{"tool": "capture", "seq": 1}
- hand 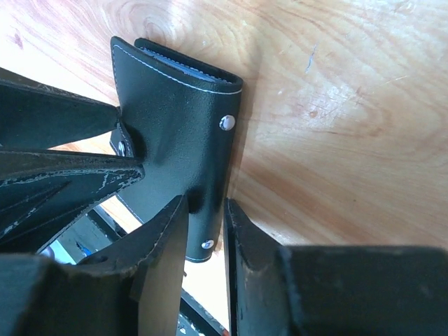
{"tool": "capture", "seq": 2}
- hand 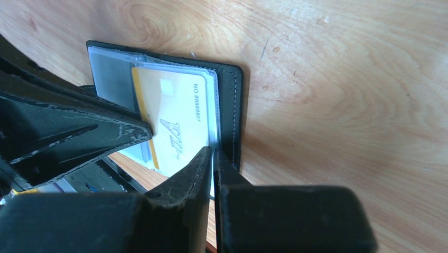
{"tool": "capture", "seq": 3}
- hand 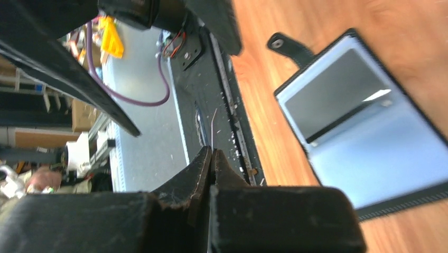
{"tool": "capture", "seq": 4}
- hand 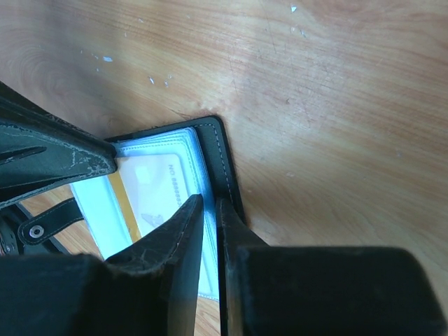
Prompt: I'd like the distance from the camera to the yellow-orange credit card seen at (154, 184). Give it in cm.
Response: 16.7

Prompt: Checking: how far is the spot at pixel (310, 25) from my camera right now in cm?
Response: 10.3

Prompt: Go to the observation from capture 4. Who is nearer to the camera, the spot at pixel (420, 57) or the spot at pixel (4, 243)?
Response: spot at pixel (420, 57)

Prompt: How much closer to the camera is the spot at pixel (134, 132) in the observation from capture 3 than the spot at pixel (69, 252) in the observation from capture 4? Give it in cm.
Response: 19.6

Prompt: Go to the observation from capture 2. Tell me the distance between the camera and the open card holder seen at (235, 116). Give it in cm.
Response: 12.8

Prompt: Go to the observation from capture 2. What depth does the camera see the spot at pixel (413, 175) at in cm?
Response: 9.3

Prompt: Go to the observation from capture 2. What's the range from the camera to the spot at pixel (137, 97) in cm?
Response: 16.5

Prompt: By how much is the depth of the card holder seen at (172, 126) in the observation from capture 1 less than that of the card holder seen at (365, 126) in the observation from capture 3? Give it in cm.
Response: 5.9

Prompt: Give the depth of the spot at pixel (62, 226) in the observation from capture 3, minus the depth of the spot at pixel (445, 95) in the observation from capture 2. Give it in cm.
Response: -4.8

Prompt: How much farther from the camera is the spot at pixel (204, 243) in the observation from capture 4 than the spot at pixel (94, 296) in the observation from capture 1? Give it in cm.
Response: 11.4

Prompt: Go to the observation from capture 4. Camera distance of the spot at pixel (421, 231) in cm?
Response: 10.3

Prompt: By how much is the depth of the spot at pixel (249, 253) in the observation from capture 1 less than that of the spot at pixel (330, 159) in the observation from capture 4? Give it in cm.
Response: 3.6

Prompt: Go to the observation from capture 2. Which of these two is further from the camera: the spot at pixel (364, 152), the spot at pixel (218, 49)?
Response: spot at pixel (218, 49)

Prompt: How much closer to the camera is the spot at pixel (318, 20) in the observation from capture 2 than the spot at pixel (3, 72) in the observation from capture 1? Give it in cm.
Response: 2.9

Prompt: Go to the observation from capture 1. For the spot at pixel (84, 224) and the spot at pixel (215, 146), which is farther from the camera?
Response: spot at pixel (84, 224)

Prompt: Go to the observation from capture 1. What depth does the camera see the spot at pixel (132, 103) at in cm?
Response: 15.1

